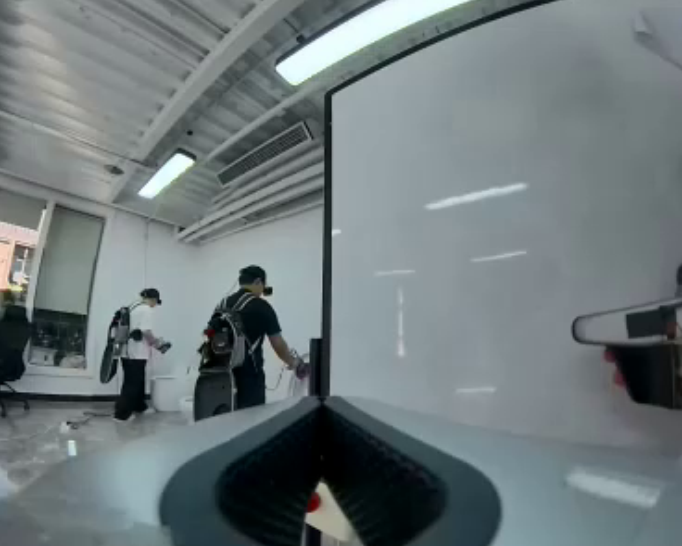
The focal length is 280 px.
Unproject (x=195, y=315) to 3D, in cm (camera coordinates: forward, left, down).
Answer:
(357.8, 201.2, 62.3)

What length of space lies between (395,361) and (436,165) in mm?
321

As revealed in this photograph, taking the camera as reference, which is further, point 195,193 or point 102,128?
point 195,193

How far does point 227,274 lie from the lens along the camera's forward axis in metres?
3.309

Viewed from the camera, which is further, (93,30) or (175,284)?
(175,284)

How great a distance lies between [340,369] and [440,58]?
0.598m

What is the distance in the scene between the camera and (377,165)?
491mm

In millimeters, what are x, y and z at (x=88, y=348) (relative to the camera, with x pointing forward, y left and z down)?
(2479, 2912, 955)

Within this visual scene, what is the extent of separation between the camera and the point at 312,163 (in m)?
2.264

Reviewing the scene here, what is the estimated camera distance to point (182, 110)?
1.605 m

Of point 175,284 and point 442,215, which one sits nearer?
point 442,215

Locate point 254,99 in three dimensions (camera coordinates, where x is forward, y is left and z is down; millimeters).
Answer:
(1786, 622, -1298)

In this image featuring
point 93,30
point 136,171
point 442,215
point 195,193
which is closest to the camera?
point 442,215

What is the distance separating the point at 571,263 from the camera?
0.314m

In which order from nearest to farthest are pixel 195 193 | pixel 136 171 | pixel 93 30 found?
pixel 93 30 < pixel 136 171 < pixel 195 193

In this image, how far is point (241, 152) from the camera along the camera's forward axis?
2375mm

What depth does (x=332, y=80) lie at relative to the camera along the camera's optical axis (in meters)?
1.653

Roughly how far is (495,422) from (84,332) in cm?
388.7

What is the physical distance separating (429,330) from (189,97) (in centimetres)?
203.1

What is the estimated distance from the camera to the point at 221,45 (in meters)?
1.237

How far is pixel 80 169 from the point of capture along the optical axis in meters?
2.180

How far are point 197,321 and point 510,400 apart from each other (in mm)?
3916

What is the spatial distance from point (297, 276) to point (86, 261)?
8.722ft
